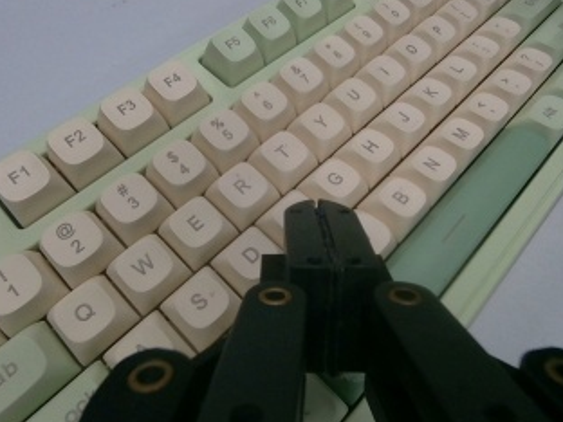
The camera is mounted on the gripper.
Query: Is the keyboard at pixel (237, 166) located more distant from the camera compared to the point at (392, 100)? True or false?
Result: False.
